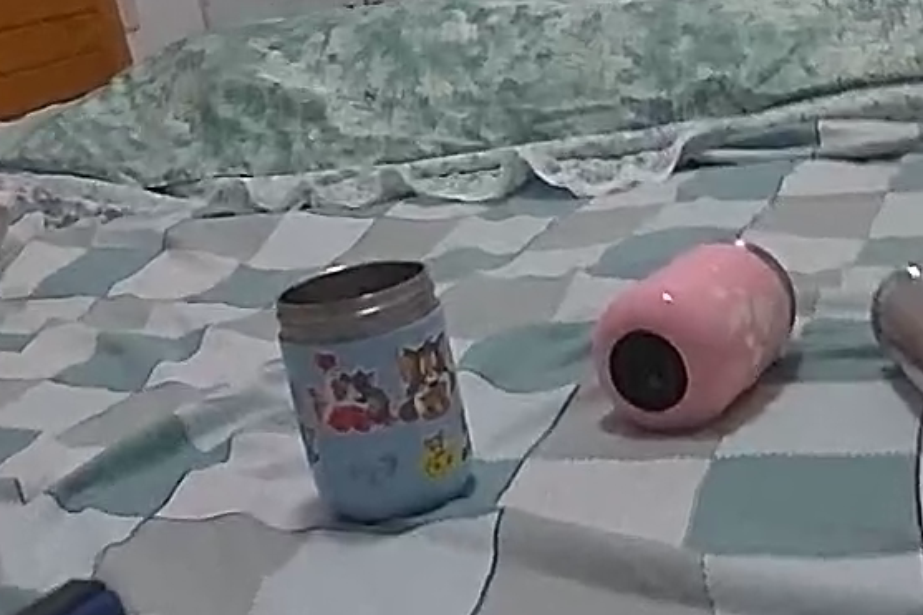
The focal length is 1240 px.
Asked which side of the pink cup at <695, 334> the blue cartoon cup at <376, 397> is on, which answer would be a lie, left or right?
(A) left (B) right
(B)
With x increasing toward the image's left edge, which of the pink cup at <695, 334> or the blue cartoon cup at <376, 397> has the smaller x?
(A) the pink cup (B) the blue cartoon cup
(A)
